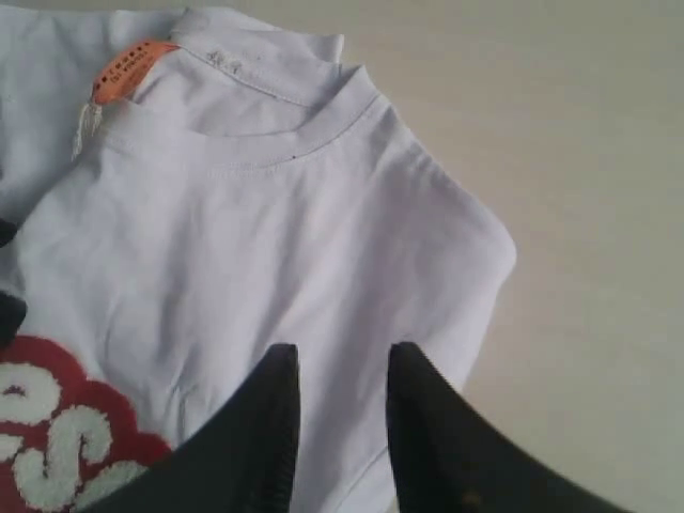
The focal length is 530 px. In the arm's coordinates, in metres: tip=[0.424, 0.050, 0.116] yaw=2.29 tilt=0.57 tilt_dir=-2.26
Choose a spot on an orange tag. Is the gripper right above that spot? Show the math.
Orange tag: pixel (124, 74)
Going straight down, the gripper lands at: (365, 363)
Offset right in the image ≈ -0.134 m
Offset up in the image ≈ 0.153 m
Image right, in the arm's axes = (cos(yaw), sin(yaw)) = (cos(2.29), sin(2.29)) = (-0.659, 0.752)
Image up, in the arm's axes = (-sin(yaw), cos(yaw)) = (-0.752, -0.659)
Move = offset right × image right + offset up × image up = -0.134 × (-0.659, 0.752) + 0.153 × (-0.752, -0.659) = (-0.027, -0.202) m
Target = tip + move = (0.424, 0.050) + (-0.027, -0.202) = (0.397, -0.152) m
Length of the move = √((-0.027)² + (-0.202)²) = 0.204 m
Lined up (within 0.02 m)? 0.204 ≥ 0.02, so no
